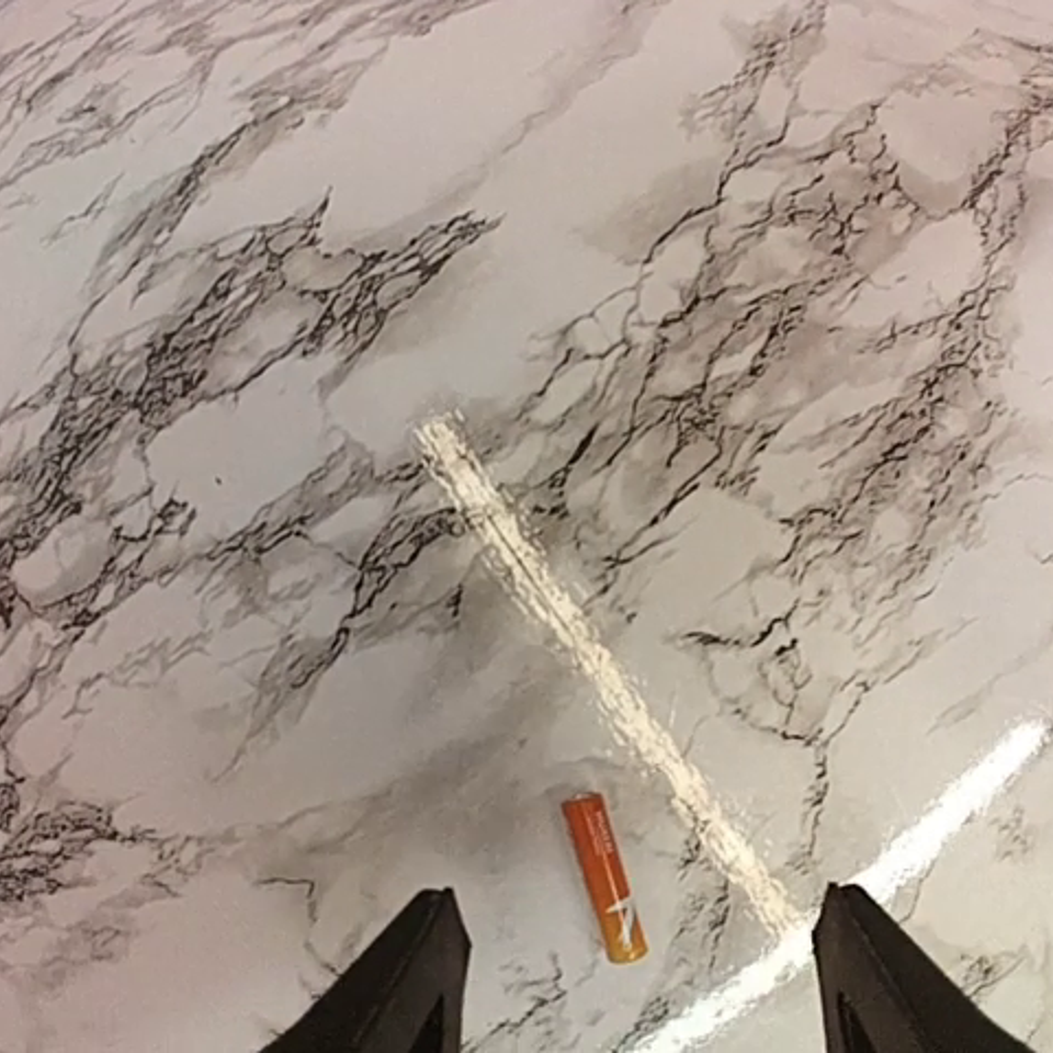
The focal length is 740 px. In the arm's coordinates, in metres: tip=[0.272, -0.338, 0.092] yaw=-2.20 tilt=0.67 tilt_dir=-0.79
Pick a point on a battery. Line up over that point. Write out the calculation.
Battery: pixel (586, 817)
Spot straight below the gripper: (604, 844)
Error right in the image ≈ -0.004 m
Error up in the image ≈ 0.007 m
Image right, in the arm's axes = (cos(yaw), sin(yaw)) = (cos(-2.20), sin(-2.20)) = (-0.589, -0.808)
Image up, in the arm's axes = (-sin(yaw), cos(yaw)) = (0.808, -0.589)
Move = error right × image right + error up × image up = -0.004 × (-0.589, -0.808) + 0.007 × (0.808, -0.589) = (0.008, -0.001) m
Target = tip + move = (0.272, -0.338) + (0.008, -0.001) = (0.280, -0.339) m
Length of the move = √(0.008² + (-0.001)²) = 0.008 m
Already lined up (within 0.02 m)? 0.008 < 0.02, so yes
